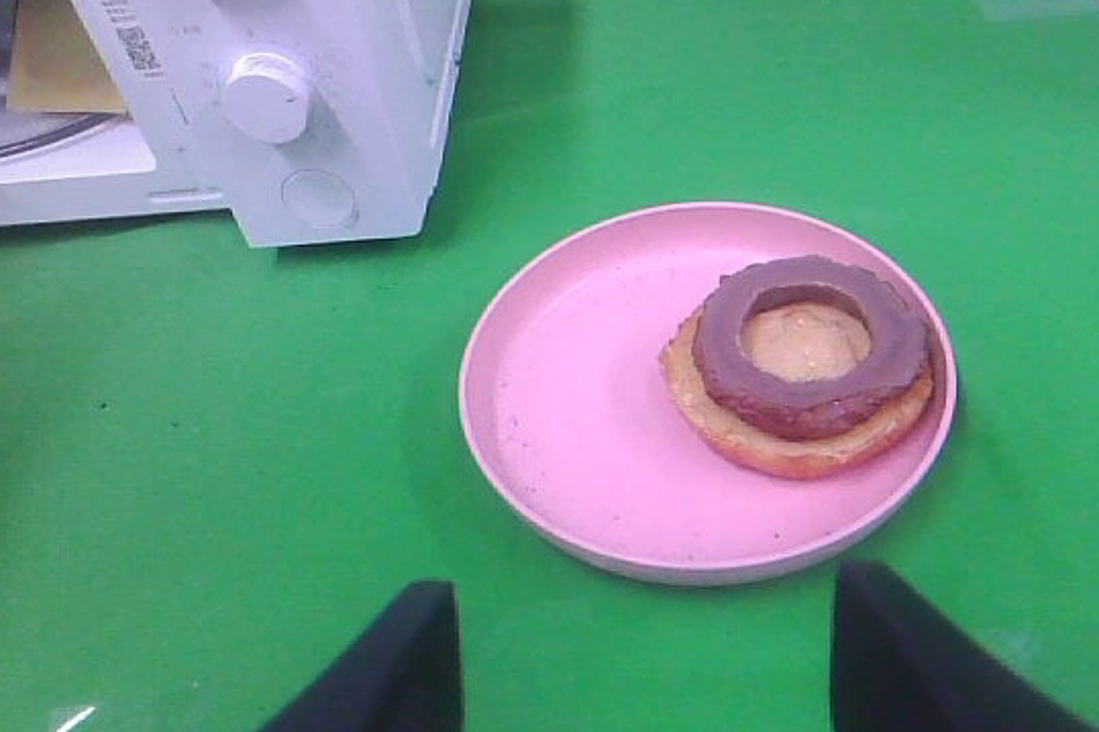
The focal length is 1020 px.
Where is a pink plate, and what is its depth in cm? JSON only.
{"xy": [578, 435], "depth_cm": 45.4}
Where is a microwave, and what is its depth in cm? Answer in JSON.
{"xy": [280, 58], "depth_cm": 44.0}
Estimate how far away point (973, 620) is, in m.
0.393
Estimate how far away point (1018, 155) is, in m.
0.563
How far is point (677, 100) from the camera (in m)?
0.620
